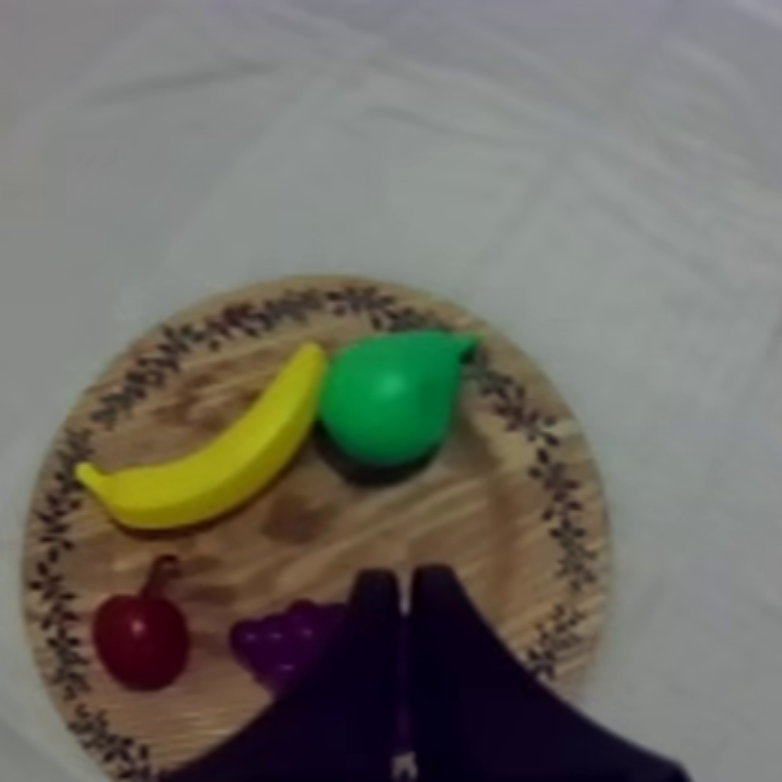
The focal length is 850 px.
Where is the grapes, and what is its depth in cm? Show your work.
Location: (281, 640)
Endpoints: (248, 668), (313, 603)
Size in the image = √((313 − 248)² + (668 − 603)²) = 92 px
Physical size ≈ 4.6 cm
Depth = focal length × physical size ÷ size in the image = 850 × 4.6 ÷ 92 = 42.5 cm
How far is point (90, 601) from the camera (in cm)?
44.8
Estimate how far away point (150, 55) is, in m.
0.620
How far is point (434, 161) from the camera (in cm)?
55.2
